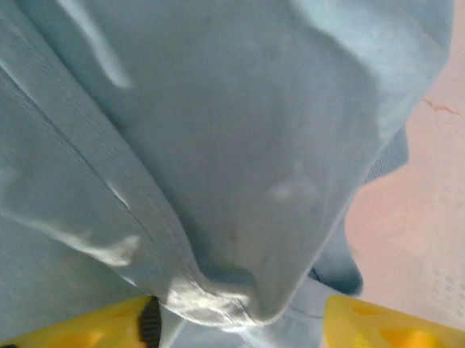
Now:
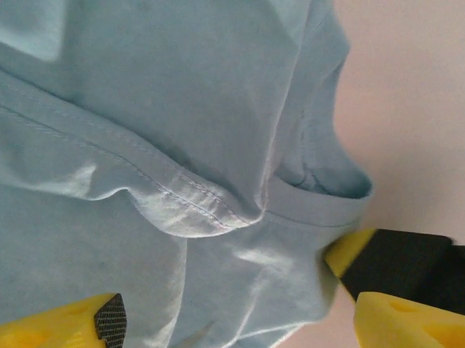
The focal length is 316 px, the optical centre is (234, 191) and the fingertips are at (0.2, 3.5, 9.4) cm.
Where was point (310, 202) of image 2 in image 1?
[307, 291]
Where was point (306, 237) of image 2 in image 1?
[295, 325]
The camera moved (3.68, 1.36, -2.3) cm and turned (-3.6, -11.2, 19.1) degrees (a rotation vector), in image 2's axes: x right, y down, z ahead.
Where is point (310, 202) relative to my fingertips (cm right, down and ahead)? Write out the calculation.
Match in image 1: (307, 291)
Lens distortion: small
Without the rotation = (307, 291) rotated by (3.6, 11.2, -19.1) degrees = (401, 235)
Parallax in x = 401 − 310 = 91 px
Pixels from centre = 401 − 234 = 167 px
Depth = (focal length × move right − pixels from centre × move ahead) / parallax = (316 × 3.68 − 167 × (-2.3)) / 91 = (1162.88 − (-384.1)) / 91 = 1546.98 / 91 = 17.0 cm
Right of the camera = (x − centre x) × depth / focal length = (310 − 234) × 17.0 / 316 = 4.1 cm
Down from the camera = (y − centre y) × depth / focal length = (202 − 191) × 17.0 / 316 = 0.6 cm
From the fingertips = (right, down, depth) − fingertips = (4.1, 0.6, 17.0) − (0.2, 3.5, 9.4) = (3.9, -2.9, 7.6) cm
Between the fingers? no
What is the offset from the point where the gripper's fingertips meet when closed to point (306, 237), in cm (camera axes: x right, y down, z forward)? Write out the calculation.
Match in image 1: (295, 325)
Lens distortion: small
Without the rotation = (295, 325) rotated by (3.6, 11.2, -19.1) degrees = (400, 272)
Parallax in x = 400 − 306 = 94 px
Pixels from centre = 400 − 234 = 166 px
Depth = (focal length × move right − pixels from centre × move ahead) / parallax = (316 × 3.68 − 166 × (-2.3)) / 94 = (1162.88 − (-381.8)) / 94 = 1544.68 / 94 = 16.4 cm
Right of the camera = (x − centre x) × depth / focal length = (306 − 234) × 16.4 / 316 = 3.7 cm
Down from the camera = (y − centre y) × depth / focal length = (237 − 191) × 16.4 / 316 = 2.4 cm
From the fingertips = (right, down, depth) − fingertips = (3.7, 2.4, 16.4) − (0.2, 3.5, 9.4) = (3.5, -1.1, 7.0) cm
Between the fingers? no
